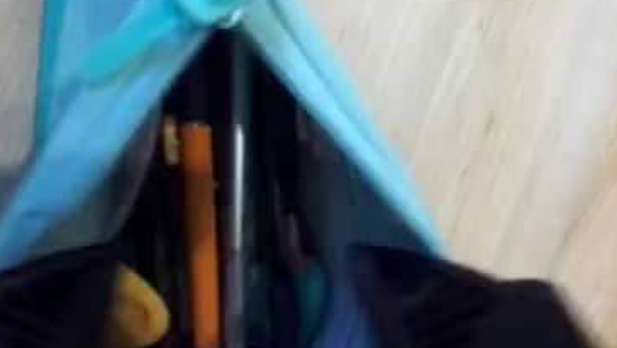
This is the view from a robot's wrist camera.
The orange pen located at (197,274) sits 21.9 cm from the camera.
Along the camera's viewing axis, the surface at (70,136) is 18.5 cm out.
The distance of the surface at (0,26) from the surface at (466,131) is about 22.5 cm.
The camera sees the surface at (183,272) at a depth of 22.2 cm.
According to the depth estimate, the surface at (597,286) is 38.7 cm from the camera.
